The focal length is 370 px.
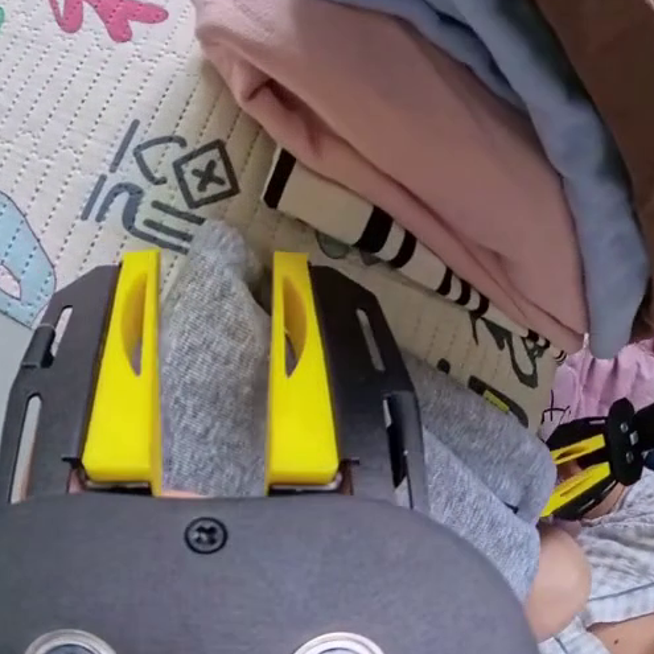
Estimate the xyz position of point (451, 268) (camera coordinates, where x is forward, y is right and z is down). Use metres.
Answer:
(0.199, 0.068, -0.028)

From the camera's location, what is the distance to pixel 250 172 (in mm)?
172

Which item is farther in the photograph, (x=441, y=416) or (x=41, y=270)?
(x=441, y=416)

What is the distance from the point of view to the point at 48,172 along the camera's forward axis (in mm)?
133

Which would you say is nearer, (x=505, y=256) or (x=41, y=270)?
(x=41, y=270)

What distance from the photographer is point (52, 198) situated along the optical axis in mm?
135

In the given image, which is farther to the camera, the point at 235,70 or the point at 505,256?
the point at 505,256

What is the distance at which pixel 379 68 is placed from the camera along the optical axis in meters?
0.126

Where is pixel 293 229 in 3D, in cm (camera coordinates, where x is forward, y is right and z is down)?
(18.2, -1.6, -4.9)

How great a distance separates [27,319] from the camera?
0.133m

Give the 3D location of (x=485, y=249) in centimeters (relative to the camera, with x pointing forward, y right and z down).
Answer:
(19.0, 8.5, -3.7)

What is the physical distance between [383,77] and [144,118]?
4.62 inches

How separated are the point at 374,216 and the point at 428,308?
6.8 cm

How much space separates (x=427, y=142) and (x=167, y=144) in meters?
0.123

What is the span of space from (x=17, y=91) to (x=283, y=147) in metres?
0.149

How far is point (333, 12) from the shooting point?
11.5 cm

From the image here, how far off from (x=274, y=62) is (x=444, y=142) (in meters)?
0.079

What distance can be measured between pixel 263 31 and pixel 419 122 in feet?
0.241

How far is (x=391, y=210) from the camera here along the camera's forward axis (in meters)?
0.170

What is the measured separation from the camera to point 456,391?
206 mm

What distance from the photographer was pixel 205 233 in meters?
0.153
